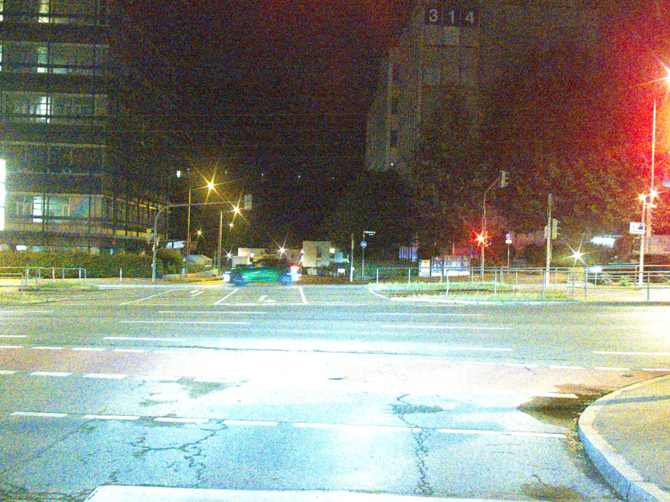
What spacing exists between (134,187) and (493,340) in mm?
58224

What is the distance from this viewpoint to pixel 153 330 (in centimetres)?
1534

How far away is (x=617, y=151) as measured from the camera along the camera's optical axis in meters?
49.5

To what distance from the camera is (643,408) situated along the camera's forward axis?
25.9ft

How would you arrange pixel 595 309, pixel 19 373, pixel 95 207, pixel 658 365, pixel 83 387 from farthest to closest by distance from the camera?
1. pixel 95 207
2. pixel 595 309
3. pixel 658 365
4. pixel 19 373
5. pixel 83 387

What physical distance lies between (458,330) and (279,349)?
4950 millimetres

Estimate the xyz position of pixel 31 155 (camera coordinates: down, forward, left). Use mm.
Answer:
(-7268, 59195, 24280)

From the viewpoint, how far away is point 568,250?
198ft

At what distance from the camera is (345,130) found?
31.0 metres

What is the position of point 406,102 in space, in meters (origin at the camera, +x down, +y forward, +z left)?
(-13.73, 71.43, -6.91)

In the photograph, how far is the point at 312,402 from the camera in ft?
26.3

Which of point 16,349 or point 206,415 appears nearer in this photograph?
point 206,415

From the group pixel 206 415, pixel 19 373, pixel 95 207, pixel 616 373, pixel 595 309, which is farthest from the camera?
pixel 95 207

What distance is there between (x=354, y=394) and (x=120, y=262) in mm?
49978

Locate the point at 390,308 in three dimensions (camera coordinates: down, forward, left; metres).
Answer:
(1.63, 21.75, -1.66)

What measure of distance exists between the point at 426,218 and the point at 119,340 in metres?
44.0

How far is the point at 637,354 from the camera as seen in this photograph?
42.0 feet

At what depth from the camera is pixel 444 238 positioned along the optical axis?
168ft

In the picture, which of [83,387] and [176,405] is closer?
[176,405]

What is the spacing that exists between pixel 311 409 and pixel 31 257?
51376 mm

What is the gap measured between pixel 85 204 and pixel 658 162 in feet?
141

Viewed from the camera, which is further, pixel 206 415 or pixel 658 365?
pixel 658 365

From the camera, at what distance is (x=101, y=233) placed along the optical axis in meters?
59.3
